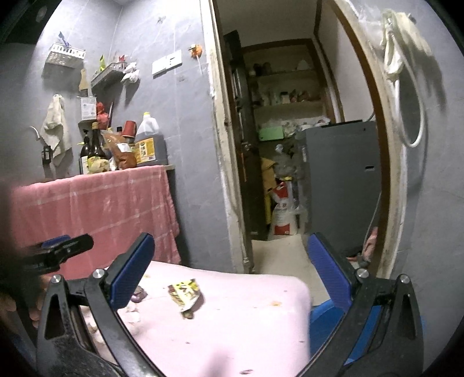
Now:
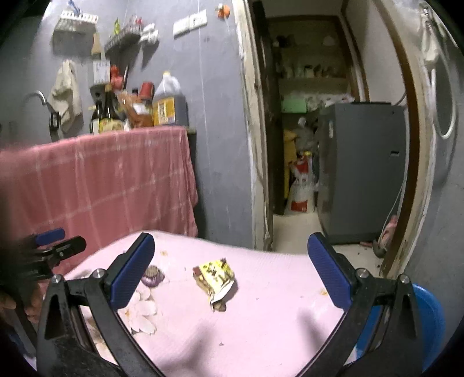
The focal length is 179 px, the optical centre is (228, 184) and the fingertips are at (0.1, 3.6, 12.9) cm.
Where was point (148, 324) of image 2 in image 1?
[133, 328]
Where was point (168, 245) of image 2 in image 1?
[150, 269]
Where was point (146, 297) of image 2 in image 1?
[132, 309]
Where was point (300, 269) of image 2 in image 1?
[256, 286]
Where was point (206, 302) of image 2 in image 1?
[177, 312]
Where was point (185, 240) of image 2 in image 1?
[165, 266]
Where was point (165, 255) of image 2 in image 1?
[148, 277]
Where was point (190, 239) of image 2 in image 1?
[170, 265]
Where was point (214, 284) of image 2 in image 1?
[184, 298]
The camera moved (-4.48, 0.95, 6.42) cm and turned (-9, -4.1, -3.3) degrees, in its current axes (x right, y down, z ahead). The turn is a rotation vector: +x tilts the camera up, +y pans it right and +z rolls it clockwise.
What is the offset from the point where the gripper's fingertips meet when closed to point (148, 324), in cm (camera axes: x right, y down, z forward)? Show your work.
In image 1: (133, 328)
Lens distortion: too large to triangulate
Estimated depth ≈ 14.6 cm
Right of the camera ≈ -9.5 cm
Down from the camera ≈ 16.8 cm
From the fingertips = (right, down, depth) - fingertips = (-9.5, 16.8, 14.6) - (0.1, 3.6, 12.9) = (-9.6, 13.2, 1.7) cm
Between the fingers? no
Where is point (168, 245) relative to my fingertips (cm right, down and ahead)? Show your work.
In image 1: (150, 269)
Lens distortion: too large to triangulate
Estimated depth ≈ 32.3 cm
Right of the camera ≈ -11.9 cm
Down from the camera ≈ 12.0 cm
From the fingertips = (right, down, depth) - fingertips = (-11.9, 12.0, 32.3) - (0.1, 3.6, 12.9) = (-12.0, 8.4, 19.4) cm
Between the fingers? no
